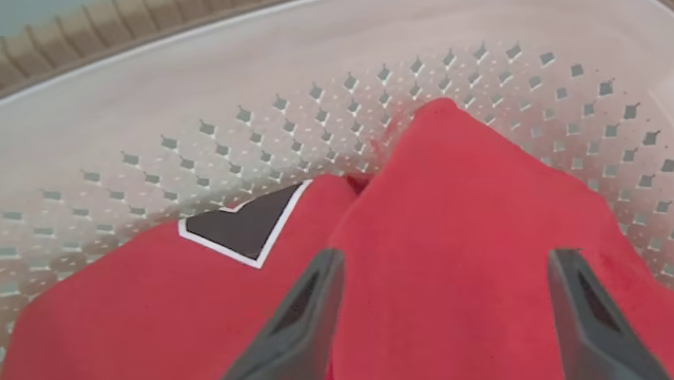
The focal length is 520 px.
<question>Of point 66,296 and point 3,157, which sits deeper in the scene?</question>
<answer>point 66,296</answer>
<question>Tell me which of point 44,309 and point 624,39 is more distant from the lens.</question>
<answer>point 44,309</answer>
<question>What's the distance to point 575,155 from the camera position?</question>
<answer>9 inches</answer>
